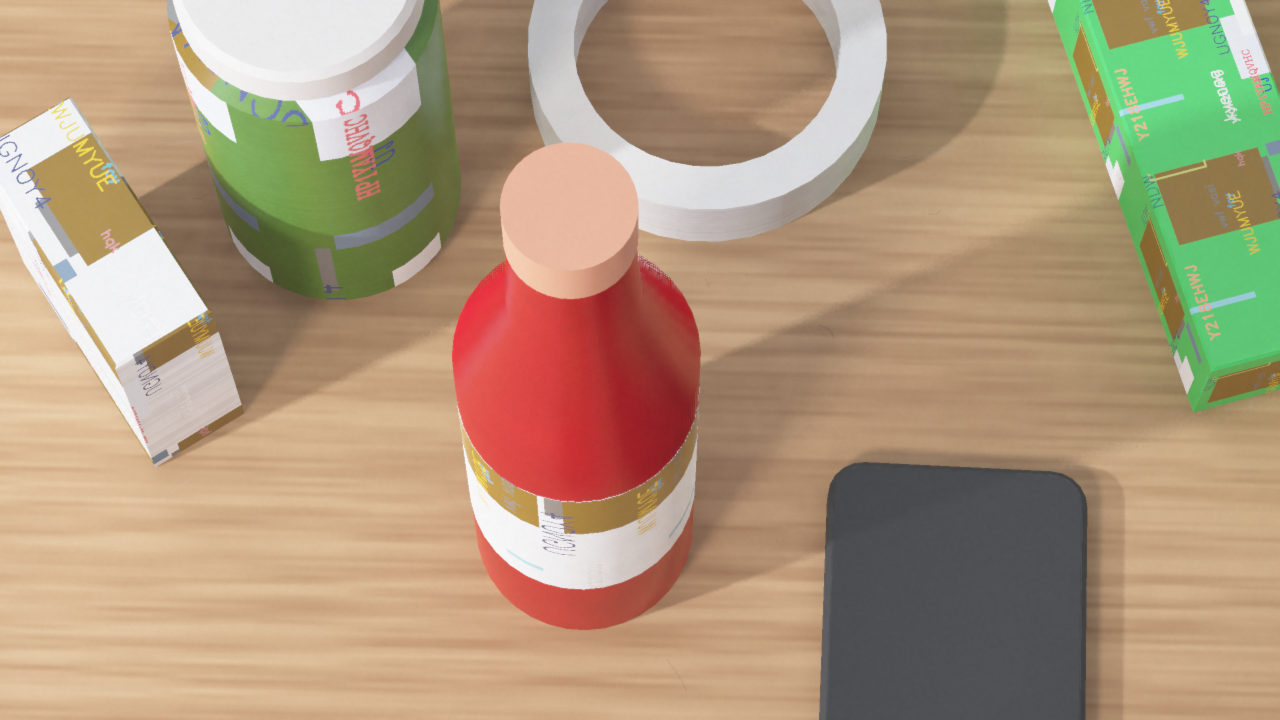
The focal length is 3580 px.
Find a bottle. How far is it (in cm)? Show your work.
Location: (578, 399)
Opposite edges: (455, 386), (699, 386)
Apparent size = 699 − 455 = 244 px
Physical size ≈ 5.8 cm
Depth = focal length × physical size ÷ apparent size = 3580 × 5.8 ÷ 244 = 85.1 cm
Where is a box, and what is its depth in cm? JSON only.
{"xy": [115, 283], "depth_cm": 92.8}
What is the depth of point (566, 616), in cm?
97.0
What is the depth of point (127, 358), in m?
0.921
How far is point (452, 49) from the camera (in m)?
1.041
